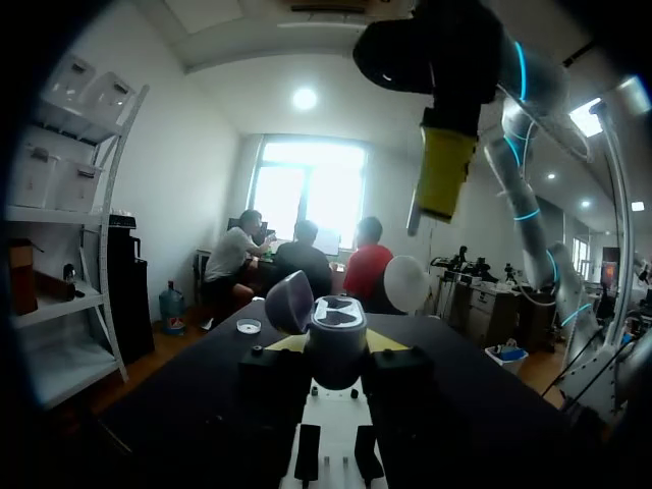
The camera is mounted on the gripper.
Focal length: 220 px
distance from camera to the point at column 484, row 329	1.4m
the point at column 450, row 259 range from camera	2.1m
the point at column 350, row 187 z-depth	2.9m
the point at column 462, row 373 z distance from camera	0.3m
